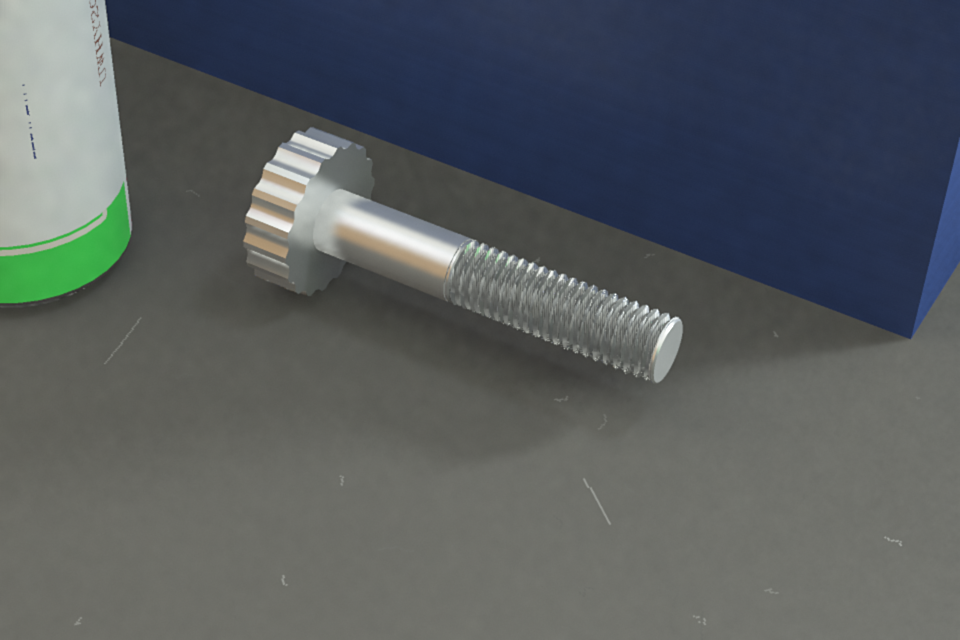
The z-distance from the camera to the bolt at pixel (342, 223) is 43.4 cm.
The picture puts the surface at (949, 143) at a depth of 40.9 cm.
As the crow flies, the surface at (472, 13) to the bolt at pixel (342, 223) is 6.6 cm.
